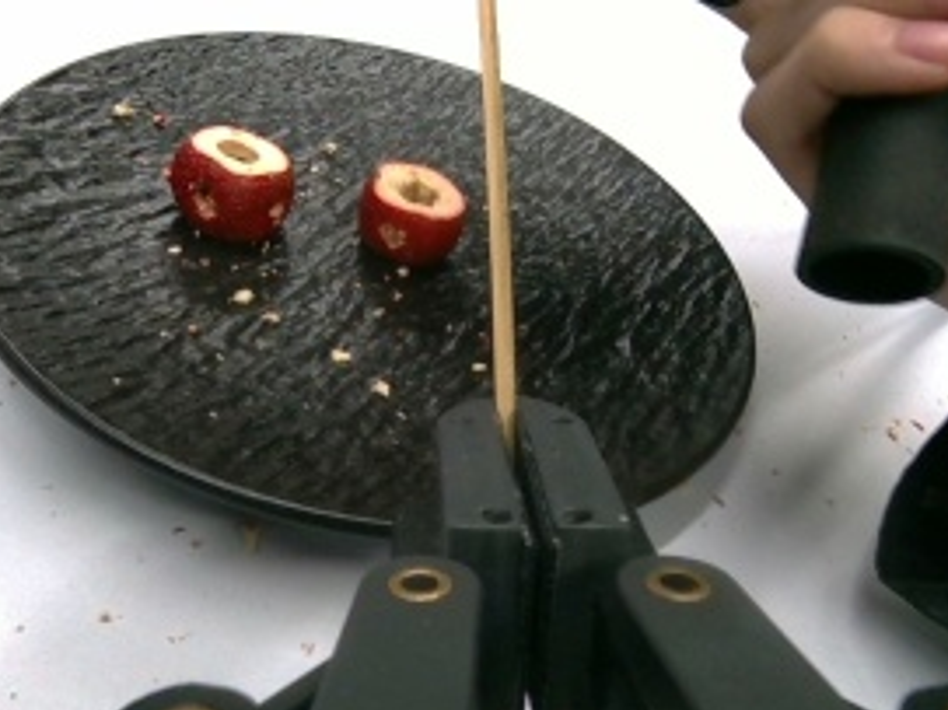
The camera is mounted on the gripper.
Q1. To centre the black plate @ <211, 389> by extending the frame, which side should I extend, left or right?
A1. left

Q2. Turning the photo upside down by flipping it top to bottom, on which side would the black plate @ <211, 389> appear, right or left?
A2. left

